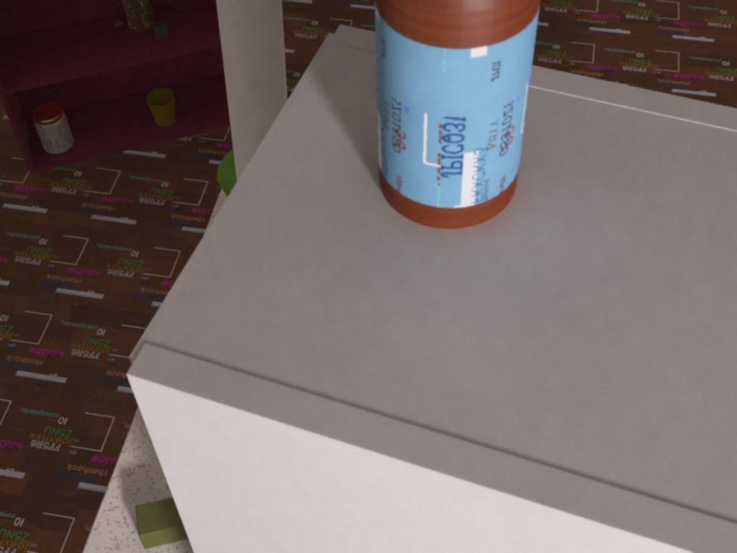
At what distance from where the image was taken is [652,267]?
47.0 cm

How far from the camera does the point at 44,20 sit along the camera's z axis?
8.413 feet

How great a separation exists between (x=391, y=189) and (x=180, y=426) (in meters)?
0.148

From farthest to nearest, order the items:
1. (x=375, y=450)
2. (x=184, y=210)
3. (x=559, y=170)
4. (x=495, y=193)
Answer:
(x=184, y=210) → (x=559, y=170) → (x=495, y=193) → (x=375, y=450)

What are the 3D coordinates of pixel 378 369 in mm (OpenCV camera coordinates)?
(4, 40, 438)

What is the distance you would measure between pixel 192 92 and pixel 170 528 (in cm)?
201.6

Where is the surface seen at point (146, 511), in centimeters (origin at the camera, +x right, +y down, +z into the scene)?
(-21.3, 22.6, 97.8)

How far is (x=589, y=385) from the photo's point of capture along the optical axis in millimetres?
430

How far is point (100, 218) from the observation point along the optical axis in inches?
100.21

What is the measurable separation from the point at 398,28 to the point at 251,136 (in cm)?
60.7

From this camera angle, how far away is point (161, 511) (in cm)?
97.8

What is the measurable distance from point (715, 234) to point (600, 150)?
0.074 m

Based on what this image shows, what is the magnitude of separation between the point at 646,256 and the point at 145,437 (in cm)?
71.5

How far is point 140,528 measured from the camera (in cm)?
96.8

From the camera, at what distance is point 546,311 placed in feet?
1.494

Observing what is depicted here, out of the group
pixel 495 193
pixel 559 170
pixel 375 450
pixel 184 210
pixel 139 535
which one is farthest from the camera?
pixel 184 210

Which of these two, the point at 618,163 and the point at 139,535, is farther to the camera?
the point at 139,535

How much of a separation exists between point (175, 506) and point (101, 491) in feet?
3.833

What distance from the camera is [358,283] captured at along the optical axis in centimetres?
46.8

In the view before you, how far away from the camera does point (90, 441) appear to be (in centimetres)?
214.7

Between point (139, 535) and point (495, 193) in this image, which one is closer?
point (495, 193)

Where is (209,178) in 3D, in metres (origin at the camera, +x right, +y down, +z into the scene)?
(-0.408, -0.252, 2.624)

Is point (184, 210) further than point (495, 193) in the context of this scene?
Yes
